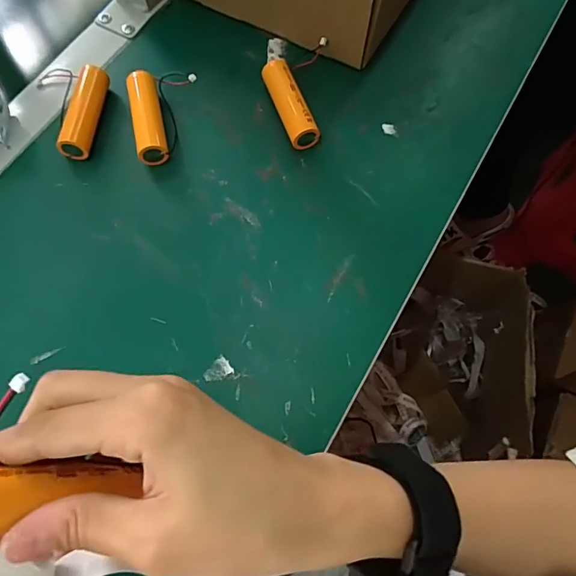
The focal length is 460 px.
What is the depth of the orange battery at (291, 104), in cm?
35.1
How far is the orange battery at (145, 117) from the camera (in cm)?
34.7
